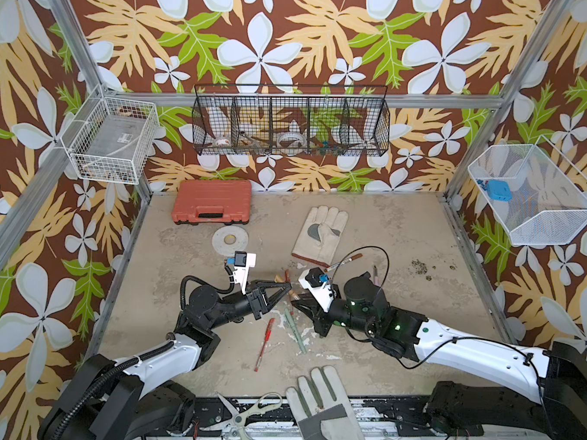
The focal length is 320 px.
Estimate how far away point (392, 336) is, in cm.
57.4
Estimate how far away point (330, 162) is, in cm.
115.5
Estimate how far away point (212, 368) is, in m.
0.833
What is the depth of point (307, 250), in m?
1.061
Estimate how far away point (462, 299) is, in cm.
95.4
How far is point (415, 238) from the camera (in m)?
1.101
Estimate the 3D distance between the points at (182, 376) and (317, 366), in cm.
35.1
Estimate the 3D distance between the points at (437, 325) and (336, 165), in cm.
73.2
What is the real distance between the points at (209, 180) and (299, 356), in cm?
70.7
